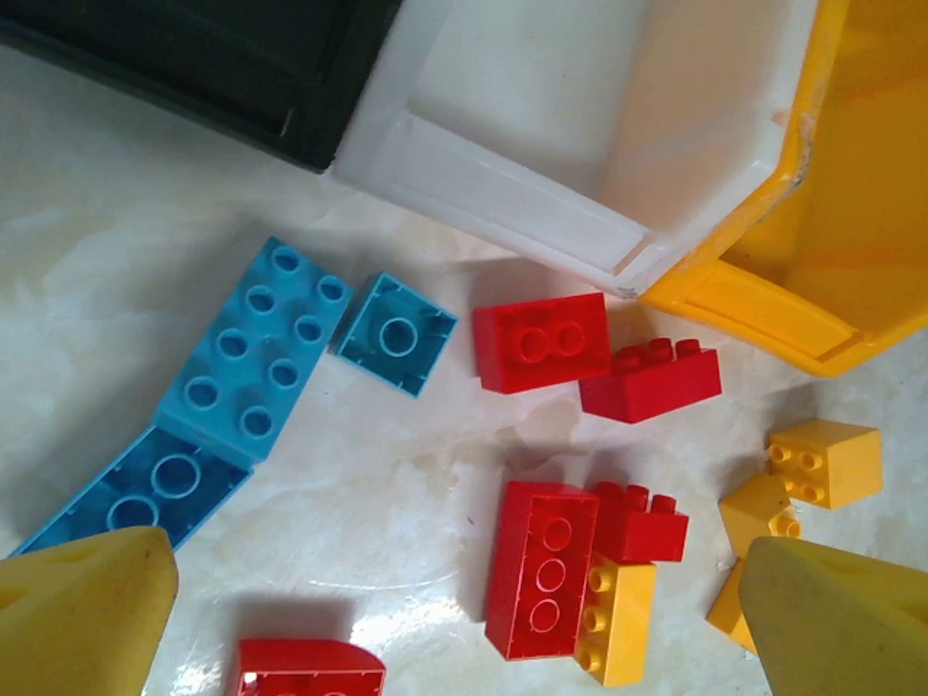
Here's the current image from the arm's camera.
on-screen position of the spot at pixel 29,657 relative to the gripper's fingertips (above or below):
below
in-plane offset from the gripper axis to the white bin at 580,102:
right: 51 mm; up: 62 mm
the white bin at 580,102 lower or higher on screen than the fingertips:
higher
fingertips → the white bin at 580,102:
207 mm
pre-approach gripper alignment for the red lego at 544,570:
right: 33 mm; down: 99 mm
